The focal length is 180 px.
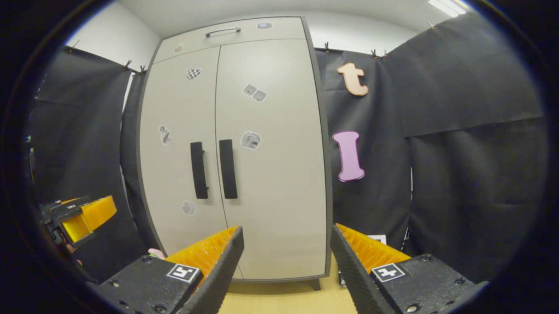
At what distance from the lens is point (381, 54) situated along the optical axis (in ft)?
3.113

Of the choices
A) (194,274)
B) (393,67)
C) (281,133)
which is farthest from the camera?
(393,67)

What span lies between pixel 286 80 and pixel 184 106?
278mm

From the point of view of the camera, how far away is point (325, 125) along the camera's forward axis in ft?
1.318

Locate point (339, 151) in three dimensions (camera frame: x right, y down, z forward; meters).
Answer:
(0.334, -0.037, 0.936)

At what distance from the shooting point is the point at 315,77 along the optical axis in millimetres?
404

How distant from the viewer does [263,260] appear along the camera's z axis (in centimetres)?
42.1

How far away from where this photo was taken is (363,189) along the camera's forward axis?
0.937 meters

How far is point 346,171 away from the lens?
92.9 centimetres

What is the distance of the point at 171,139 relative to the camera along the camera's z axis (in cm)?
40.5

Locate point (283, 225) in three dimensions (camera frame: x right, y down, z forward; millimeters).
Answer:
(10, 196, 414)

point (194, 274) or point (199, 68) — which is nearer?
point (194, 274)

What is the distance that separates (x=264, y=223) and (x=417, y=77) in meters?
1.175

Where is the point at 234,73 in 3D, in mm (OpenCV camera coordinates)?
(-121, -250, 407)

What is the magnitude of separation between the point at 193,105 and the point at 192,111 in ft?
0.063

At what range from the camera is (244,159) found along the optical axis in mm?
408

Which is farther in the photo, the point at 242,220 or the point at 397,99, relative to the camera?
the point at 397,99

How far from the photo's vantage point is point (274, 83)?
406 mm

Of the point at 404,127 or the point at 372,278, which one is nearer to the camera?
the point at 372,278

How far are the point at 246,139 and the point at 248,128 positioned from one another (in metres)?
0.032

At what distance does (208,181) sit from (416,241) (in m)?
1.371

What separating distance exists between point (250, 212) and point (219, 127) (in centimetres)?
24.8

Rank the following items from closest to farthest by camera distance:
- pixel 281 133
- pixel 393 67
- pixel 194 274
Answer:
pixel 194 274
pixel 281 133
pixel 393 67
